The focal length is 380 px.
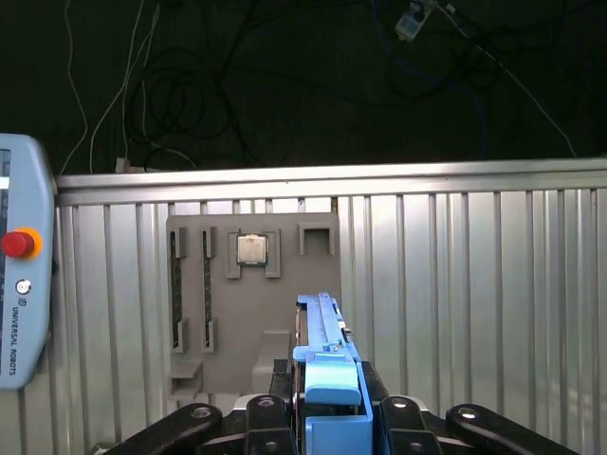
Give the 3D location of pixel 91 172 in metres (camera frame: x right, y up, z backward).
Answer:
(-0.740, 0.212, -1.299)

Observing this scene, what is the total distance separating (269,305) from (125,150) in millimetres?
1090

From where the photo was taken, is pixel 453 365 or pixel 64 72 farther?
pixel 64 72

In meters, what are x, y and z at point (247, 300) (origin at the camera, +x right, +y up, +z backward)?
(-0.068, -0.082, -0.451)

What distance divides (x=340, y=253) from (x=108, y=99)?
1.217 meters

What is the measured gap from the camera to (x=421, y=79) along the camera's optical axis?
4.227ft

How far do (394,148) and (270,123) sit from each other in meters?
0.433

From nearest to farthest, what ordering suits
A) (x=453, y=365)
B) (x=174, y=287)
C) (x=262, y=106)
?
(x=174, y=287) → (x=453, y=365) → (x=262, y=106)

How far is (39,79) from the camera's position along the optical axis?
4.292ft

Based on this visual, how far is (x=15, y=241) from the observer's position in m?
0.404

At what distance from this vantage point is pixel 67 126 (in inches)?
51.37

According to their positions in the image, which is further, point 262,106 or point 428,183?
point 262,106

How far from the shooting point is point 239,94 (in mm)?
1287

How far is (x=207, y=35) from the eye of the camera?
4.211 ft

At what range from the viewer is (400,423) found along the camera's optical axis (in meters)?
0.099

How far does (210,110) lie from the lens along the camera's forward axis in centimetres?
129.0

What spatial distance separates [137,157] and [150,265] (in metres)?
0.968
